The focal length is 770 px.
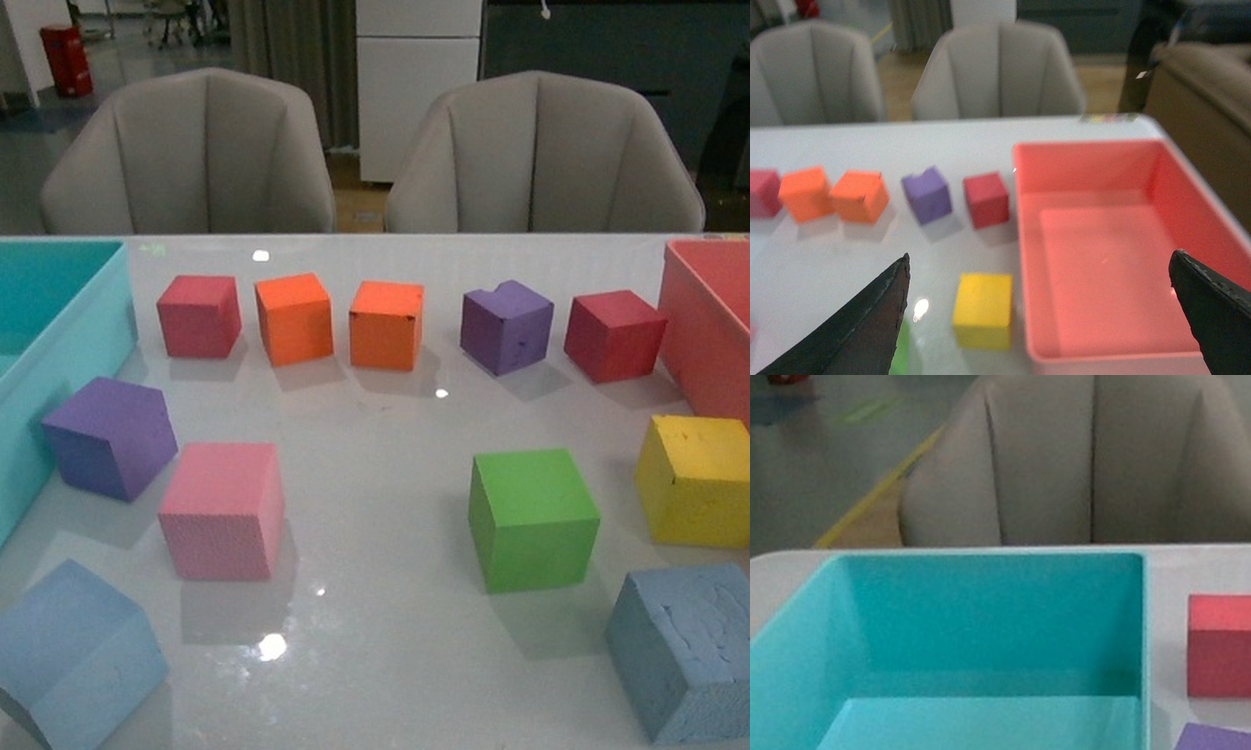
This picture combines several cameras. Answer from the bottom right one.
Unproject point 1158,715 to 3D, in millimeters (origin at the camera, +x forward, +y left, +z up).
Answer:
(546, -115, -112)

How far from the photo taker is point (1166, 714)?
0.548m

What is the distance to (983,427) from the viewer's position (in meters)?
1.028

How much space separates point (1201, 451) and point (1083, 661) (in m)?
0.461

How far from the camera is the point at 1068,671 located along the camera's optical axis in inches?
23.58

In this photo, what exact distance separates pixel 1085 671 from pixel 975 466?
18.73 inches

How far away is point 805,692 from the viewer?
535 mm

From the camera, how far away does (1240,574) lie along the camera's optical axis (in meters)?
0.763

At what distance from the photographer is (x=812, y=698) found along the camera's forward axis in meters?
0.547

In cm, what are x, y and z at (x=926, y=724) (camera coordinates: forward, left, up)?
(56.3, 5.2, -11.7)

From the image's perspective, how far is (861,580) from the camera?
1.976 ft

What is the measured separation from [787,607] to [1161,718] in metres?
0.263

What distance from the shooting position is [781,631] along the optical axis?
51.6 centimetres

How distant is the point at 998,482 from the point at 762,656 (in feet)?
1.926

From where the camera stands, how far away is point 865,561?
0.596 metres

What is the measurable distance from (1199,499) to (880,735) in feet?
1.832

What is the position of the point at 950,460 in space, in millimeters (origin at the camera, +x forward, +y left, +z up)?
(999, 58, 122)

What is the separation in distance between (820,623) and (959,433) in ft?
1.624
